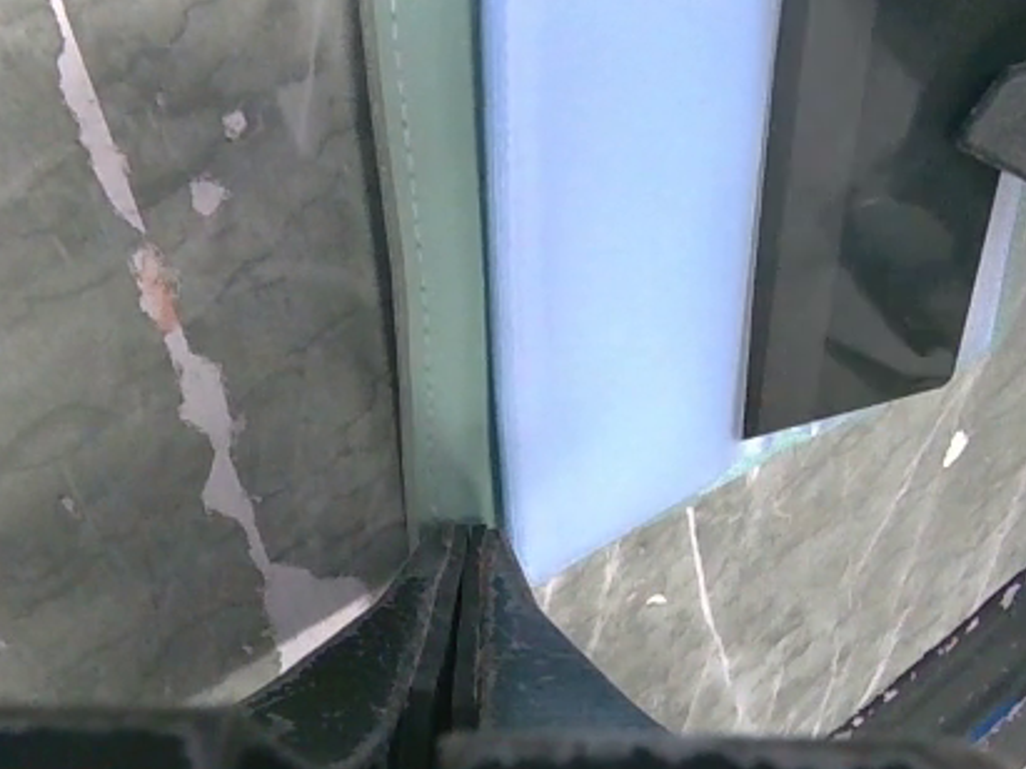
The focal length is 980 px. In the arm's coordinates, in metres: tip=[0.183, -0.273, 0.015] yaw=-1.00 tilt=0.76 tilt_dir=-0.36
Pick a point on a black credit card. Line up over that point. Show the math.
Black credit card: pixel (907, 8)
Where the gripper would land: (476, 526)
Offset right in the picture ≈ 0.077 m
Offset up in the picture ≈ 0.075 m
Picture right, in the arm's axes = (cos(yaw), sin(yaw)) = (cos(-1.00), sin(-1.00)) = (0.540, -0.841)
Picture up, in the arm's axes = (-sin(yaw), cos(yaw)) = (0.841, 0.540)
Move = offset right * picture right + offset up * picture up = 0.077 * (0.540, -0.841) + 0.075 * (0.841, 0.540) = (0.105, -0.024) m
Target = tip + move = (0.183, -0.273) + (0.105, -0.024) = (0.288, -0.297) m
Length of the move = sqrt(0.105^2 + (-0.024)^2) = 0.108 m
Lined up to begin with (within 0.02 m)? 0.108 >= 0.02, so no
